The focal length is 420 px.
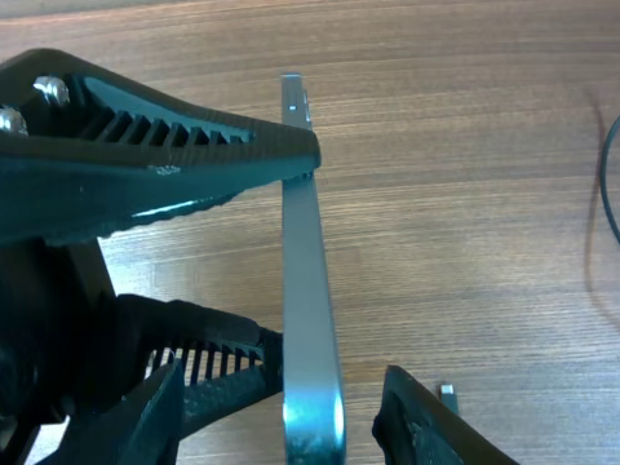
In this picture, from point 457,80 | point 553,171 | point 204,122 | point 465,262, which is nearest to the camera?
point 204,122

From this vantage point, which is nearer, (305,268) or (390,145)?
(305,268)

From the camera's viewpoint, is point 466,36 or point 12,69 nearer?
point 12,69

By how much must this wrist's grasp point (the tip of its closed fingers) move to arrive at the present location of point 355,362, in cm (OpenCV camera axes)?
(4.1, 6.5, 23.1)

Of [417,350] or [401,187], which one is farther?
[401,187]

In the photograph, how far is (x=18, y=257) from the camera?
4.26 inches

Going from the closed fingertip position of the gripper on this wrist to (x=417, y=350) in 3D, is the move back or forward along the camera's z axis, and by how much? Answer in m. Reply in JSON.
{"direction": "forward", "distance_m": 0.235}

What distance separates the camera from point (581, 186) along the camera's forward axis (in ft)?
1.232

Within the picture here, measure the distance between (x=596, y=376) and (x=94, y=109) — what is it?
37.5 centimetres

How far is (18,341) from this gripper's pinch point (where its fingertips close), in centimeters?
7.3

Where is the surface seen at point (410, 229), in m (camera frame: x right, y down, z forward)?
(0.084, -0.003, 0.361)

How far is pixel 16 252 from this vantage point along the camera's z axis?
4.21 inches

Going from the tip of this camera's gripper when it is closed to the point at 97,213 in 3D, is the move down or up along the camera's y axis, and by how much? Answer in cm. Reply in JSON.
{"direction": "up", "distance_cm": 3.8}

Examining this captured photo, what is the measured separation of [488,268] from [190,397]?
0.291 metres

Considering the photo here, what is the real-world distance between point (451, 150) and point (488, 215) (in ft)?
0.220

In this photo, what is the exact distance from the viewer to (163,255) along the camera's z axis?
0.351 metres

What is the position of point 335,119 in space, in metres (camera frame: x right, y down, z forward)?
(0.023, -0.106, 0.395)

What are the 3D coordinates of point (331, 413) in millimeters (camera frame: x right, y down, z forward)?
(3, 28, 64)

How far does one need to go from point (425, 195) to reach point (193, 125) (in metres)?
0.297

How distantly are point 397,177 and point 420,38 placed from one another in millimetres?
158

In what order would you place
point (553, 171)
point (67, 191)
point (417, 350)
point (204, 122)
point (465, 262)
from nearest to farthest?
point (67, 191), point (204, 122), point (417, 350), point (465, 262), point (553, 171)

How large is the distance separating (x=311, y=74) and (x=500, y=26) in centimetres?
19.7

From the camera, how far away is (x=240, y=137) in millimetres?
101

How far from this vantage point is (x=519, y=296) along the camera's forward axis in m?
0.344

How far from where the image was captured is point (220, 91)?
40.4 cm

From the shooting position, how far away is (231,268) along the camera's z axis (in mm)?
348

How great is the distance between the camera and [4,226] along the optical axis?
0.247 ft
